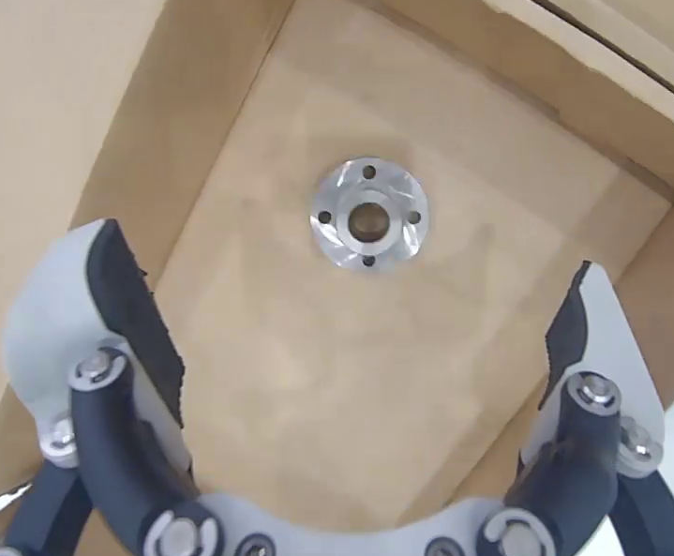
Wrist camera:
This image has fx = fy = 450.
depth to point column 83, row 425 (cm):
7.2
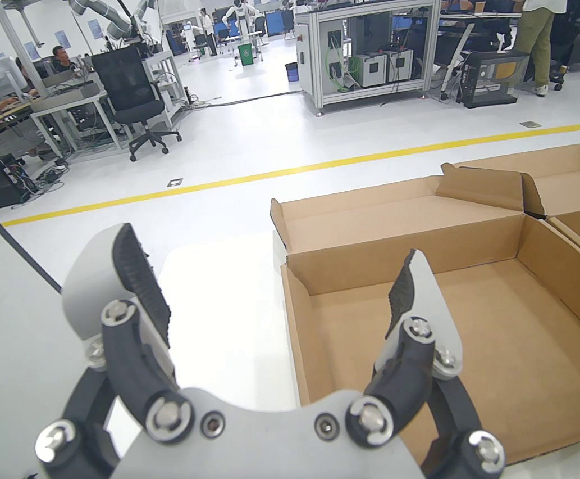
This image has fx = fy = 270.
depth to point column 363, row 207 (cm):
51.4
